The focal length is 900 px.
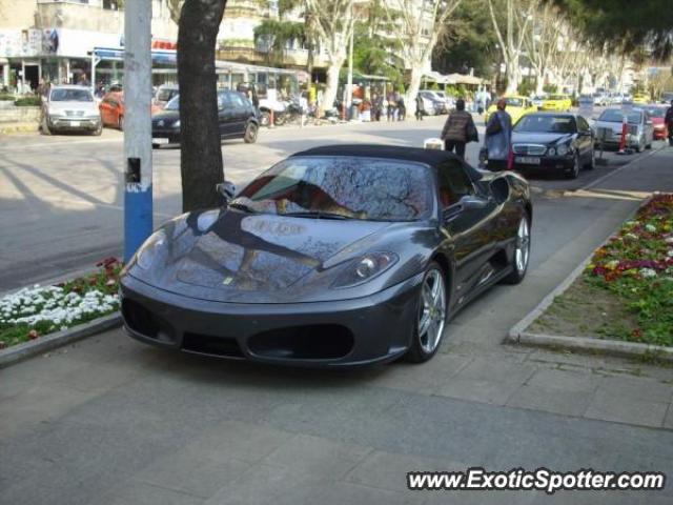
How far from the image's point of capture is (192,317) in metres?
5.35

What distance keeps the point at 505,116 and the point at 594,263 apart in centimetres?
802

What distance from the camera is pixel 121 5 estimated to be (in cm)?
4356

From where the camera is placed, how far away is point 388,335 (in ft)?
17.9

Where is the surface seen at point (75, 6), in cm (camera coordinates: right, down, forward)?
(-1196, -1123, 4103)

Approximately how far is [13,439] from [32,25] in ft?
134

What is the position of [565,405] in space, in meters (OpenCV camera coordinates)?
(1.34, 0.90, 5.25)

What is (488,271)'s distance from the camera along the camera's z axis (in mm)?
7582

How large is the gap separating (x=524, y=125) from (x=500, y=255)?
14.1 meters

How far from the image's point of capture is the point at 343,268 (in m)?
5.52

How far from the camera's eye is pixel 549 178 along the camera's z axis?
20625mm

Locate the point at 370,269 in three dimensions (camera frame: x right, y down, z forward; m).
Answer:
(0.21, 0.11, 5.53)

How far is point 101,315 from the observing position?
6.96 meters

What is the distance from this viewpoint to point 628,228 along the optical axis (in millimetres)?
11062

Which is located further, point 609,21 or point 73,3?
point 73,3

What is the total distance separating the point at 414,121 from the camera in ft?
169

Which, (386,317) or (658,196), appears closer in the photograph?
(386,317)

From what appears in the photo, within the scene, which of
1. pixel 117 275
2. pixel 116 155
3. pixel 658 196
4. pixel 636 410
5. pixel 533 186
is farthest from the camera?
pixel 116 155

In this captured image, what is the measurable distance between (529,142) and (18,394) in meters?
16.3

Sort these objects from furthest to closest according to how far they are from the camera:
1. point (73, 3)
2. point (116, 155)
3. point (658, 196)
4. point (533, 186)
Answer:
point (73, 3) → point (116, 155) → point (533, 186) → point (658, 196)

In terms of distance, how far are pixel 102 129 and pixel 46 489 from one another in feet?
95.6

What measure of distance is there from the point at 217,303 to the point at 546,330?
2590mm

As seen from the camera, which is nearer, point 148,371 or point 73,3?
point 148,371
